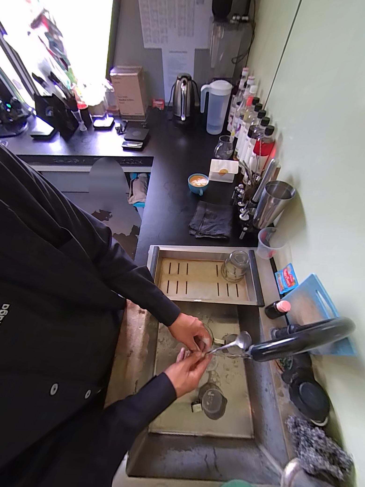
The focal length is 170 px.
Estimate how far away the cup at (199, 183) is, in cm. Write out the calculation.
Edges: (199, 173), (199, 195)
Physical size ≈ 10.7 cm
Size in the image = 195 - 173 = 22 px
Depth = focal length * physical size / size in the image = 170 * 10.7 / 22 = 82.7 cm
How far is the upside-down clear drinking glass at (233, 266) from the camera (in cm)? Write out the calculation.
Edges: (235, 250), (235, 282)
Physical size ≈ 11.6 cm
Size in the image = 282 - 250 = 32 px
Depth = focal length * physical size / size in the image = 170 * 11.6 / 32 = 61.6 cm
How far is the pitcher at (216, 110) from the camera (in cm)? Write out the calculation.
Edges: (221, 79), (208, 133)
Physical size ≈ 33.7 cm
Size in the image = sqrt((221 - 208)^2 + (133 - 79)^2) = 56 px
Depth = focal length * physical size / size in the image = 170 * 33.7 / 56 = 102.3 cm
